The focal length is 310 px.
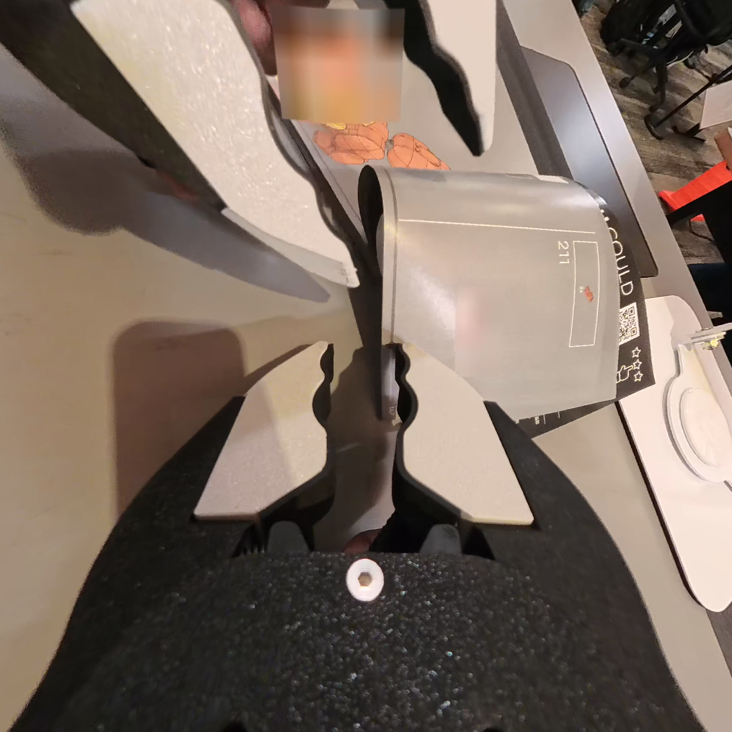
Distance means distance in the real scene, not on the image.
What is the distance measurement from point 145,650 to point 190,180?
0.10 m

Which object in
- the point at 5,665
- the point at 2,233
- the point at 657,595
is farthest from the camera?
the point at 657,595

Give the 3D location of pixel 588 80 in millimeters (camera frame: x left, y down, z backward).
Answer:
(-250, -321, -345)

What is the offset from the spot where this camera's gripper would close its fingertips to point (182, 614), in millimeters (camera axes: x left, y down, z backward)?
(27, 45, 99)

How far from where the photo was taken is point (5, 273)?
0.12 m

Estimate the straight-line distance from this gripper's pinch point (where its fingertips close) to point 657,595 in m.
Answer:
0.25

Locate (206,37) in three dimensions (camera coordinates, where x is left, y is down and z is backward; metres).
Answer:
(0.035, -0.071, -0.066)

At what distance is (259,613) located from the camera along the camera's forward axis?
4.6 centimetres

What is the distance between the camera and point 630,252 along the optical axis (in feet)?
0.51

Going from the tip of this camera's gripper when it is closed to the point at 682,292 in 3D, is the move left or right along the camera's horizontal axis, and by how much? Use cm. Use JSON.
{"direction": "right", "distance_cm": 32.0}

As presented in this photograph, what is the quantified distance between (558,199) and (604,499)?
0.616 feet

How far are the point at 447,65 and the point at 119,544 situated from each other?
144 millimetres

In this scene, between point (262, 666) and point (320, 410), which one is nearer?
point (262, 666)

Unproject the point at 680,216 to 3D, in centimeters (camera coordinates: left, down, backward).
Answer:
(-134.8, -63.9, -131.5)

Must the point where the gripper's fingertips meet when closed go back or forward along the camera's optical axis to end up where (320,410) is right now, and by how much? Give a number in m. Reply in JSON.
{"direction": "back", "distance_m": 0.045}

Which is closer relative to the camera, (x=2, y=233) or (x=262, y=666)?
(x=262, y=666)

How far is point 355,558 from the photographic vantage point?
0.172 feet

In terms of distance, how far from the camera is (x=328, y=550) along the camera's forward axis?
0.437ft

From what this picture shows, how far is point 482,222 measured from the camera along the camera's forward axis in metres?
0.14

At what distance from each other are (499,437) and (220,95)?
0.11m

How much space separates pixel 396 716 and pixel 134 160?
205 millimetres

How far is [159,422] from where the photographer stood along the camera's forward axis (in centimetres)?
12.1

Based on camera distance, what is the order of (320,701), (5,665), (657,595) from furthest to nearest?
1. (657,595)
2. (5,665)
3. (320,701)

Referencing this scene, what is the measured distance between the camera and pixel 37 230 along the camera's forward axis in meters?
0.12

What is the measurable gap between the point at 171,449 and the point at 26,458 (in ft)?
0.14

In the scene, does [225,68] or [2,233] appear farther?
[2,233]

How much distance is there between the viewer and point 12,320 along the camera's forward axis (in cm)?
11.2
